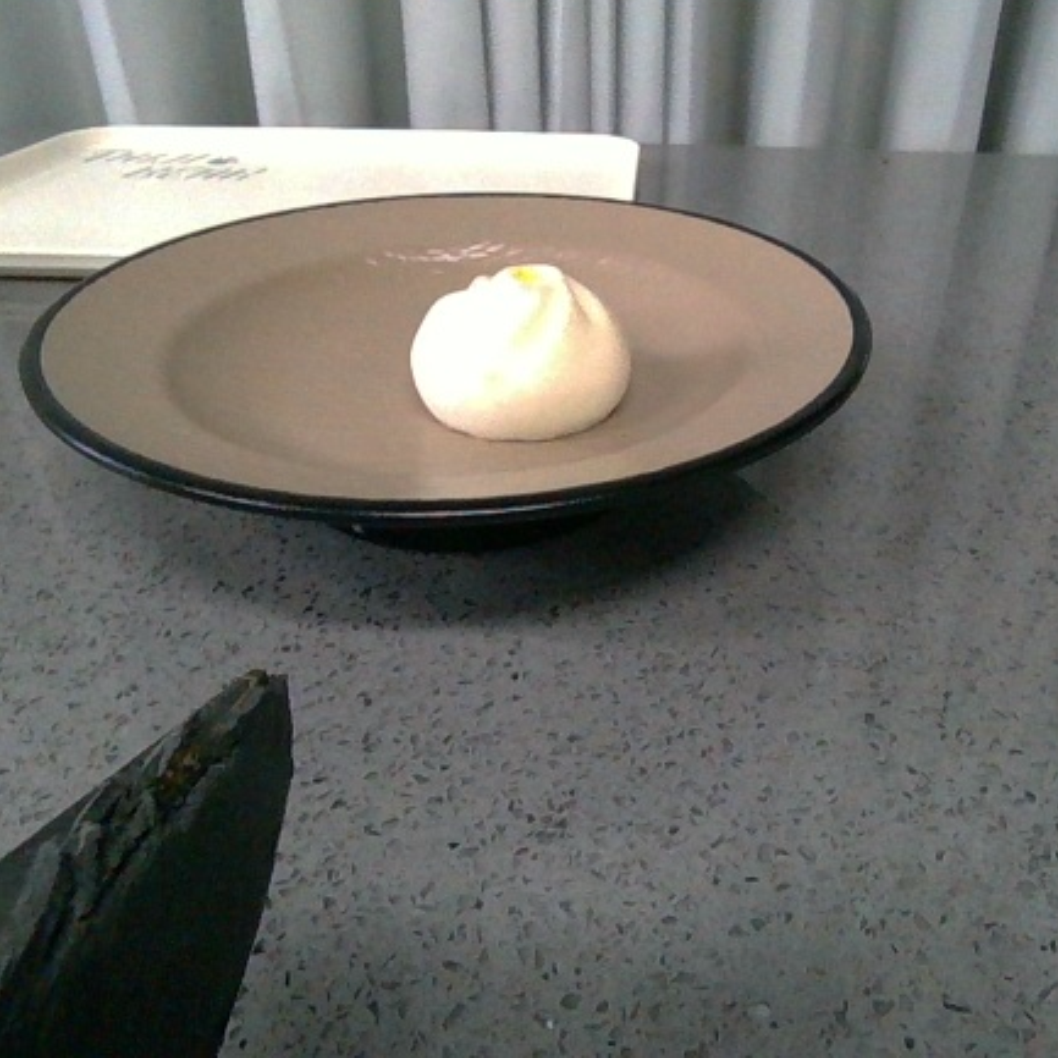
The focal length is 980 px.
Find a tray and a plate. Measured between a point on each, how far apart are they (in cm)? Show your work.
Tray: at (79, 201), depth ≈ 53.0 cm
Plate: at (226, 367), depth ≈ 27.9 cm
Gap across the image ≈ 21.2 cm
Depth gap = 53.0 − 27.9 = 25.1 cm
Distance = √(gap across the image² + depth gap²) = √(21.2² + 25.1²) = 32.9 cm
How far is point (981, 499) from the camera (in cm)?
27.7
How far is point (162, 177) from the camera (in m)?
0.58
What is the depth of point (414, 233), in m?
0.35
